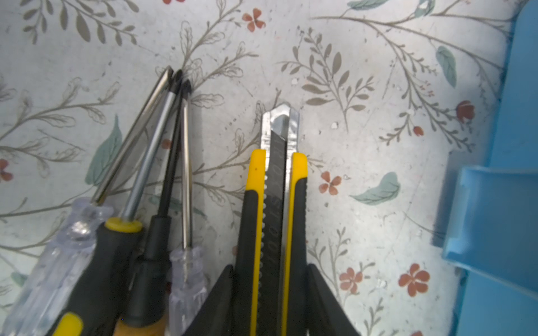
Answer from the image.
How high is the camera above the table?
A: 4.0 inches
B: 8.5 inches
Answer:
A: 4.0 inches
